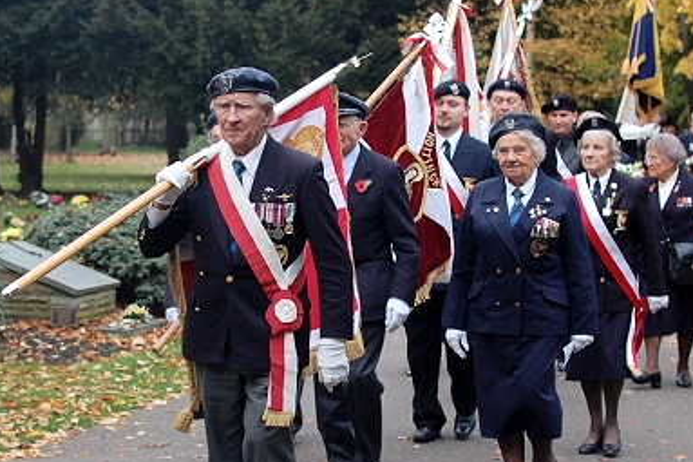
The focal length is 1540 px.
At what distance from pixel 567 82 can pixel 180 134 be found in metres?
15.0

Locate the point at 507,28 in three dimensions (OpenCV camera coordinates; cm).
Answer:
(154, -195, 1488)

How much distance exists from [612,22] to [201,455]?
1056 inches

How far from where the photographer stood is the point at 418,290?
30.4ft

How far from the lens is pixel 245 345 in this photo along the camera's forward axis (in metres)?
6.15

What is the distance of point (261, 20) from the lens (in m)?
36.8

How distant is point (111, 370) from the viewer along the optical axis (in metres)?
12.5

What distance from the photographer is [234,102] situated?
20.0 ft

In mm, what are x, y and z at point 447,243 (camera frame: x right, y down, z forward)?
(616, 77, 9408)

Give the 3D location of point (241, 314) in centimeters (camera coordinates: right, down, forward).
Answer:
(-42, 33, 616)

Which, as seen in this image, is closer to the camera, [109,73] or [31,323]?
[31,323]

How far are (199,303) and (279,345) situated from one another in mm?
377

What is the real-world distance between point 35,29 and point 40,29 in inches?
18.7

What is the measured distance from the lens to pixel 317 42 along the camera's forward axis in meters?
36.0

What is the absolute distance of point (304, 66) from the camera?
36.1m

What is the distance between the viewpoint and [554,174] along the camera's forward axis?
10.7m

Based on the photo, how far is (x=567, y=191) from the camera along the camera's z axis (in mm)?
7892

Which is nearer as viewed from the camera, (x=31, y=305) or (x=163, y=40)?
(x=31, y=305)

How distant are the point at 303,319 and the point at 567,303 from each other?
193cm

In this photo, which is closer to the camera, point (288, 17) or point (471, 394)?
point (471, 394)

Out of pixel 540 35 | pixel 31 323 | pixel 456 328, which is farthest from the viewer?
pixel 540 35

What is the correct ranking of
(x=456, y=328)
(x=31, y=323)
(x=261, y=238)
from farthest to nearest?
(x=31, y=323)
(x=456, y=328)
(x=261, y=238)

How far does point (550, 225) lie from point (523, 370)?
0.73m
